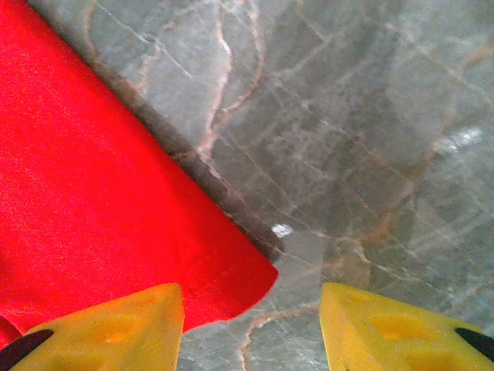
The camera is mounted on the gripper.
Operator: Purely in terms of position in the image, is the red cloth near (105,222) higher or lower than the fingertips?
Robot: higher
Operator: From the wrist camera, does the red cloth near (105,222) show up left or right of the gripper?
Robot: left
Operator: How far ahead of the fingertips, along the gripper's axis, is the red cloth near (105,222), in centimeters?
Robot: 1.7 cm
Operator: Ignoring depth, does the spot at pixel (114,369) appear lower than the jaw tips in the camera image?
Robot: yes
